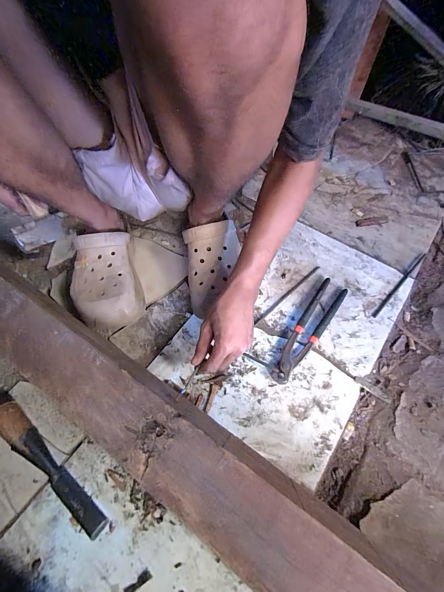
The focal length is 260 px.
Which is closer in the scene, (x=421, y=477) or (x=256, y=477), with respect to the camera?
(x=256, y=477)

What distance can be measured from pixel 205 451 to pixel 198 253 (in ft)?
0.983

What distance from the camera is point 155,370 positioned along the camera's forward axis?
43.3 centimetres

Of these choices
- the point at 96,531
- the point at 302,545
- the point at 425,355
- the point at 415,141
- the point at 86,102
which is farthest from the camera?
the point at 415,141

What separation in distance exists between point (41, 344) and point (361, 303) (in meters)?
0.531

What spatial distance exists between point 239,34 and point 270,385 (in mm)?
413

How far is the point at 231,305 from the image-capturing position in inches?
13.95

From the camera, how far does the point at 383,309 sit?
0.484m

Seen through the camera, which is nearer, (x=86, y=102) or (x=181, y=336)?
(x=86, y=102)

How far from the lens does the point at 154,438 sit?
11.04 inches

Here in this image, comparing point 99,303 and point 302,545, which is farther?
point 99,303

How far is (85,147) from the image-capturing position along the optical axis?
1.004ft

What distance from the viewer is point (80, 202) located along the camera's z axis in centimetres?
37.6

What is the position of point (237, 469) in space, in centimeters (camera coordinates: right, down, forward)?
(1.6, 17.6, 26.0)

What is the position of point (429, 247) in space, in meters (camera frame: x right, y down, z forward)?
(0.456, -0.106, 0.561)

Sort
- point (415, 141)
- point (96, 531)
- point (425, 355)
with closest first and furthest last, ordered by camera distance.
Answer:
point (96, 531) → point (425, 355) → point (415, 141)

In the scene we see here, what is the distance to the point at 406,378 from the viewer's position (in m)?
0.432

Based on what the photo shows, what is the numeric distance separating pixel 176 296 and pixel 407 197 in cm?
61.3

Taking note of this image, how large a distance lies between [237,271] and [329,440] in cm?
29.0

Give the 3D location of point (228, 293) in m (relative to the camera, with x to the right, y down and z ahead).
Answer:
(0.009, -0.004, 0.361)

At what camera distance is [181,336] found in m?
0.463

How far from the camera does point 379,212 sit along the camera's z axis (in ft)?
1.988

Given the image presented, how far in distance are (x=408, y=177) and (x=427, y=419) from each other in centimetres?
58.7
